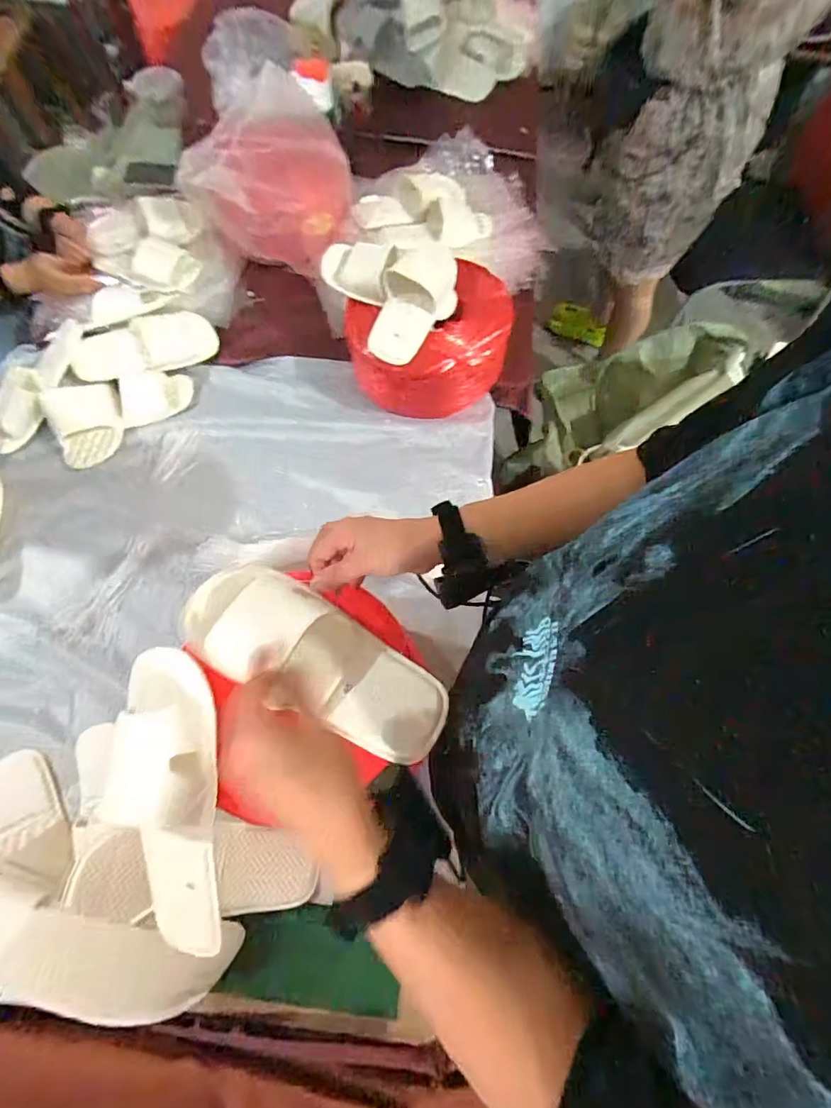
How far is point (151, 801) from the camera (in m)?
0.411
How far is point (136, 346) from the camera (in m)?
0.963
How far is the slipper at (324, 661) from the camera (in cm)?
47.9
